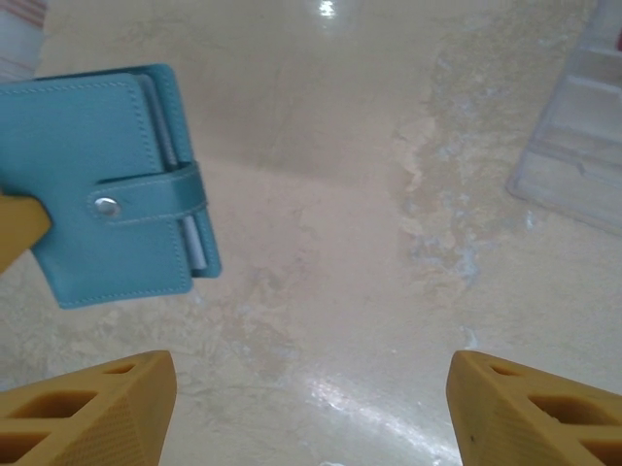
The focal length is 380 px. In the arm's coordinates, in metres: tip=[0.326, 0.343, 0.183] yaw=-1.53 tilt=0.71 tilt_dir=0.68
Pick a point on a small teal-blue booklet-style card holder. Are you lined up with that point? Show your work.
Small teal-blue booklet-style card holder: at (95, 143)
Spot straight below the gripper: (434, 304)
Error right in the picture ≈ -0.104 m
Error up in the picture ≈ 0.074 m
Picture right, in the arm's axes = (cos(yaw), sin(yaw)) = (cos(-1.53), sin(-1.53)) = (0.041, -0.999)
Picture up, in the arm's axes = (-sin(yaw), cos(yaw)) = (0.999, 0.041)
Move = error right × picture right + error up × picture up = -0.104 × (0.041, -0.999) + 0.074 × (0.999, 0.041) = (0.070, 0.107) m
Goal = tip + move = (0.326, 0.343) + (0.070, 0.107) = (0.396, 0.450) m
Distance to move = √(0.070² + 0.107²) = 0.128 m
Lined up (within 0.02 m)? 0.128 ≥ 0.02, so no
